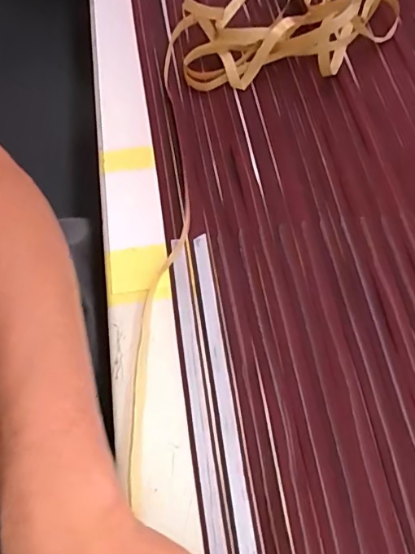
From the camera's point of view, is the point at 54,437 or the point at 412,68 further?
the point at 412,68

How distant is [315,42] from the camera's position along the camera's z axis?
1.403ft

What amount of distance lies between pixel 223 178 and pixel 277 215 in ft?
0.188

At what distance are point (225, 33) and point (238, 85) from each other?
5.3 centimetres

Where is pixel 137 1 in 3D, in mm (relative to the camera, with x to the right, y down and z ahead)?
(-73, -289, 518)

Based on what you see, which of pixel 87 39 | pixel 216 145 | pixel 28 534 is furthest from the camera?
pixel 87 39

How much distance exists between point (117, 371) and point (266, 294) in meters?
0.121

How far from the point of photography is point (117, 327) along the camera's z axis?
13.98 inches

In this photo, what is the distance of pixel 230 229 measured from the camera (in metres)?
0.387

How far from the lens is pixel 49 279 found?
0.951ft

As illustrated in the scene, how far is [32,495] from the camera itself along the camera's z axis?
0.214 metres

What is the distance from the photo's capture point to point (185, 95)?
0.457 meters

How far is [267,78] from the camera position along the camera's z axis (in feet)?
1.498

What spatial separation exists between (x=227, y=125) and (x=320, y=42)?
0.357 feet

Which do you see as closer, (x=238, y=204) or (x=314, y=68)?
(x=238, y=204)

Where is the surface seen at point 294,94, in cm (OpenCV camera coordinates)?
(8.0, -16.7, 44.7)

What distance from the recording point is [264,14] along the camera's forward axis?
1.601 ft

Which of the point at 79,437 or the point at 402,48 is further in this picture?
the point at 402,48

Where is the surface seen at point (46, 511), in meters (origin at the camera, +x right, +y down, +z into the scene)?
(-0.067, 0.098, 0.211)

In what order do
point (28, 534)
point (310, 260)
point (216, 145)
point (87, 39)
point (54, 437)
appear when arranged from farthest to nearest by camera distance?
point (87, 39)
point (216, 145)
point (310, 260)
point (54, 437)
point (28, 534)

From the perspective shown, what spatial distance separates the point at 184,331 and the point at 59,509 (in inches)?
6.45

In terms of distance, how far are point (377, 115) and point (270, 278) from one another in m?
0.183

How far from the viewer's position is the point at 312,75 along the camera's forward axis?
44.7cm
